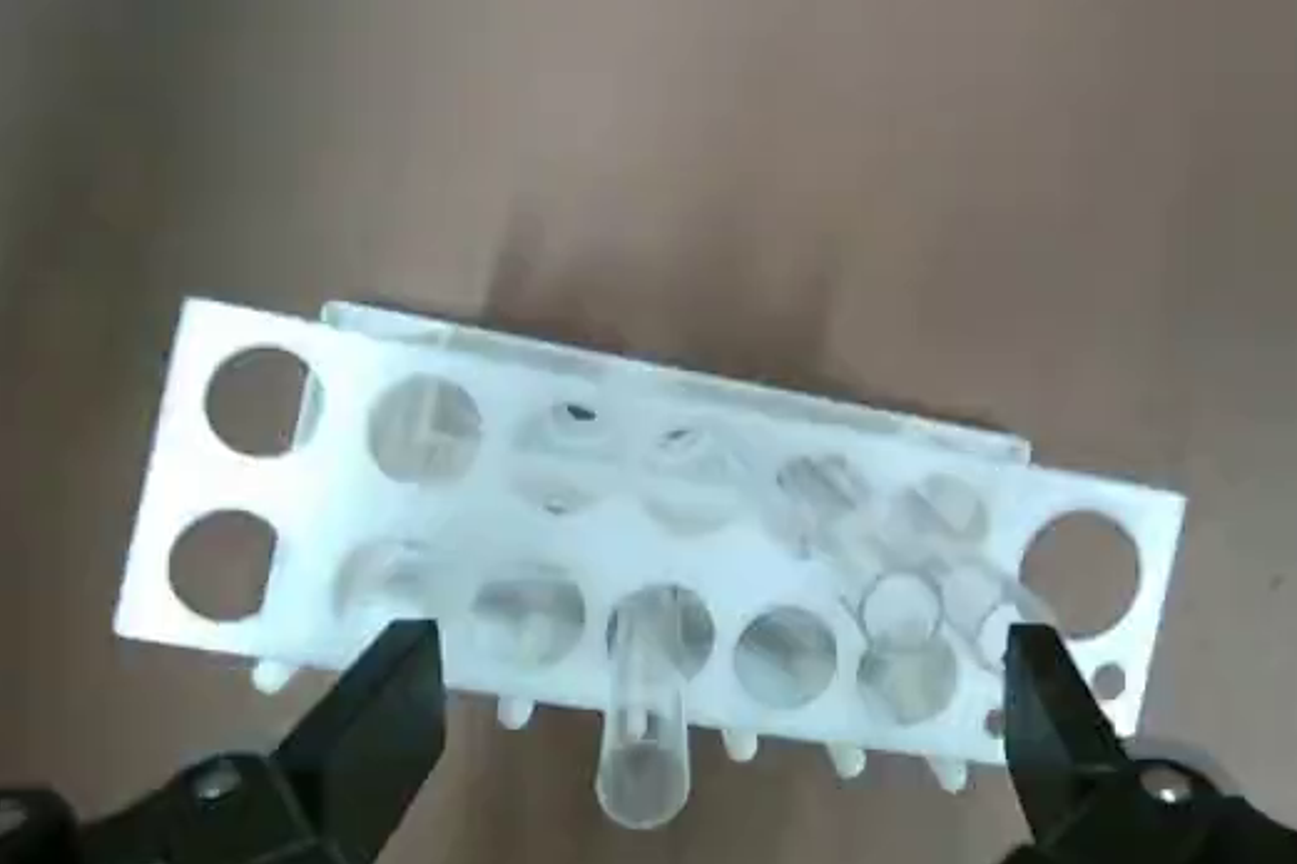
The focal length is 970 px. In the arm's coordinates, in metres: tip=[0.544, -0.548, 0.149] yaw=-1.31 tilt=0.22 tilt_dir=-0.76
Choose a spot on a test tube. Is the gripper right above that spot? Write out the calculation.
Test tube: pixel (641, 783)
Where the gripper would land: (703, 563)
Gap right in the picture ≈ -0.014 m
Gap up in the picture ≈ -0.028 m
Picture right, in the arm's axes = (cos(yaw), sin(yaw)) = (cos(-1.31), sin(-1.31)) = (0.258, -0.966)
Picture up, in the arm's axes = (-sin(yaw), cos(yaw)) = (0.966, 0.258)
Move = gap right × picture right + gap up × picture up = -0.014 × (0.258, -0.966) + (-0.028) × (0.966, 0.258) = (-0.031, 0.006) m
Target = tip + move = (0.544, -0.548) + (-0.031, 0.006) = (0.513, -0.542) m
Distance to move = √((-0.031)² + 0.006²) = 0.032 m
Lined up (within 0.02 m)? 0.032 ≥ 0.02, so no
